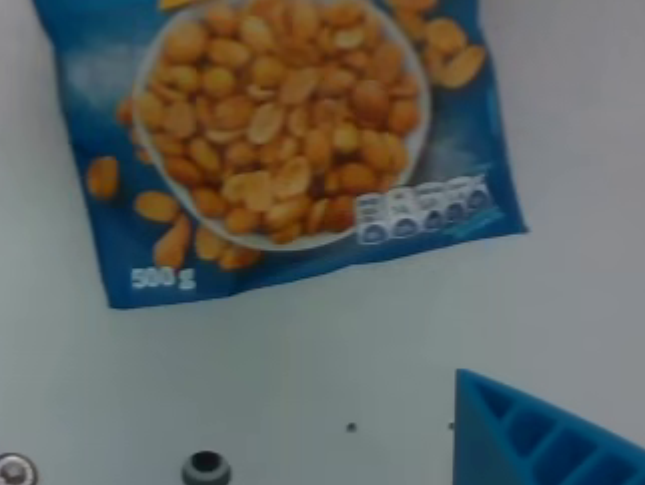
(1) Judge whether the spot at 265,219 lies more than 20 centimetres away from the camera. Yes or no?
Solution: yes
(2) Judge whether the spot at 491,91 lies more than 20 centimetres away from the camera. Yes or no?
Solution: yes
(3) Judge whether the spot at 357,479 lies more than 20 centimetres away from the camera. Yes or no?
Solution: yes
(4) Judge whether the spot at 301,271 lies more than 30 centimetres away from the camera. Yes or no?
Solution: yes
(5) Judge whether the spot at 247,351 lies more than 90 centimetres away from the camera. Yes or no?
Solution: no
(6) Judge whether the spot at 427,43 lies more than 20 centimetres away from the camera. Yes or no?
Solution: yes
